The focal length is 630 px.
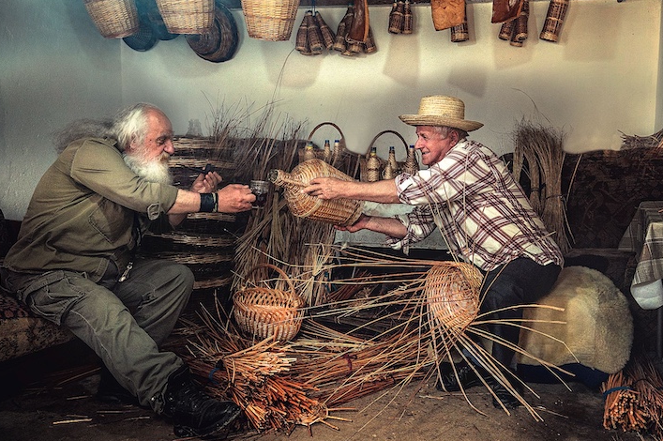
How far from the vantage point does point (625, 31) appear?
16.6 feet

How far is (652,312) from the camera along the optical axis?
349cm

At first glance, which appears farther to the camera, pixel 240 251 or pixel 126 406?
pixel 240 251

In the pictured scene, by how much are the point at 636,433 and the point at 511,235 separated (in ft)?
3.24

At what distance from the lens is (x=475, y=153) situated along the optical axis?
298 cm

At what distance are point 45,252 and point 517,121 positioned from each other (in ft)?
12.7

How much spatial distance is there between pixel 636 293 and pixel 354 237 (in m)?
3.18

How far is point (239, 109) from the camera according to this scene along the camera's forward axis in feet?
19.2

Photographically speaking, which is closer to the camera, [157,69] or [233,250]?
[233,250]

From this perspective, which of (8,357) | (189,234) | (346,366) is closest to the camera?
(8,357)

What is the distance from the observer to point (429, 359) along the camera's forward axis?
9.82 ft

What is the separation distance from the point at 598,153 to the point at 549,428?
2087 mm

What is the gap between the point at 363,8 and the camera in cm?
469

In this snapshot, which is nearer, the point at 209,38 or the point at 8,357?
the point at 8,357

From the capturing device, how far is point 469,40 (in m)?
5.37

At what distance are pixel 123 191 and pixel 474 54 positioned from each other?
364 cm

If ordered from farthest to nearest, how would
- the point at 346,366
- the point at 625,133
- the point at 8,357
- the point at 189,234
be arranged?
the point at 625,133 > the point at 189,234 > the point at 346,366 > the point at 8,357

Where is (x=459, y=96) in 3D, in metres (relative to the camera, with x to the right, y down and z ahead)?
(1.11, -1.09, 5.40)

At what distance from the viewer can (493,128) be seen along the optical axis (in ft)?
17.5

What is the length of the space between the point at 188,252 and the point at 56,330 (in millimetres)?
1027

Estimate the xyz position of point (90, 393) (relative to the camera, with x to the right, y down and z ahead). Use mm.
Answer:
(-1134, 814, 3032)

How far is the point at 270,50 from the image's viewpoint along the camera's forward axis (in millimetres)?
5778

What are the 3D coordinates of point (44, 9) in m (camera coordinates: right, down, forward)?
(-2.21, -1.63, 4.89)
